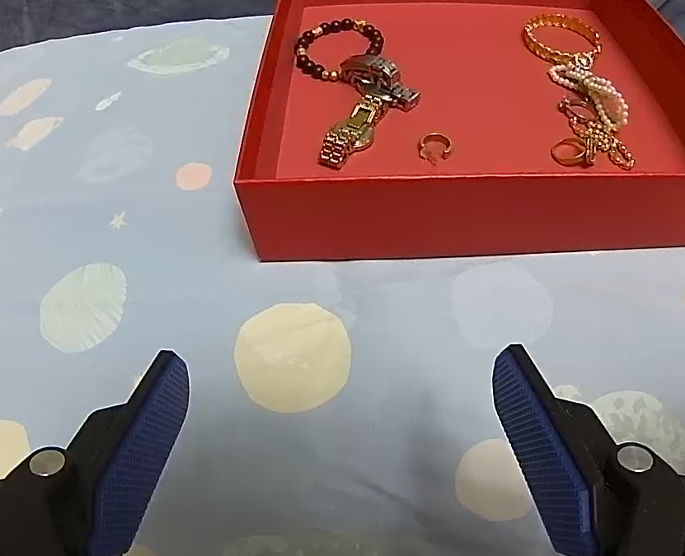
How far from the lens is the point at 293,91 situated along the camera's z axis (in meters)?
0.284

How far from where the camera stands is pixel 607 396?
0.173 meters

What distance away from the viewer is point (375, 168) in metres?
0.246

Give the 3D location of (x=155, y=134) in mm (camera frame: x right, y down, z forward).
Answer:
(-109, -81, 273)

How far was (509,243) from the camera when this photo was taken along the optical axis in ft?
0.675

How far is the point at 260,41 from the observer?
1.055 ft

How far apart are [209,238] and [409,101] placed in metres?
0.129

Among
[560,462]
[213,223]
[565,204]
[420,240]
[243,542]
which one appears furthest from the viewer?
[213,223]

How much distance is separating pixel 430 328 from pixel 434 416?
0.036 meters

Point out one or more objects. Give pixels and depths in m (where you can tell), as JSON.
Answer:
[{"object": "gold bangle", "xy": [560, 38]}, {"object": "red tray", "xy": [506, 219], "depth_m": 0.192}, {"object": "pearl strand", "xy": [593, 87]}, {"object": "dark bead bracelet", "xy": [321, 46]}, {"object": "small gold ring", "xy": [436, 147]}]

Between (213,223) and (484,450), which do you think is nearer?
(484,450)

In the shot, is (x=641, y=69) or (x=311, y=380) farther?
(x=641, y=69)

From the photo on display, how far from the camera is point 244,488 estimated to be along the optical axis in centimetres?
16.6

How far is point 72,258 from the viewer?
0.227 m

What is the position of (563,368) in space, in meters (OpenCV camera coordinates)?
(0.085, 0.036, 0.182)

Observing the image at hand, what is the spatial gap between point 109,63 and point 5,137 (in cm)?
9.6

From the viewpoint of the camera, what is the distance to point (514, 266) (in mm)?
209

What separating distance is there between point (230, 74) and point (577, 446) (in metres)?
0.296
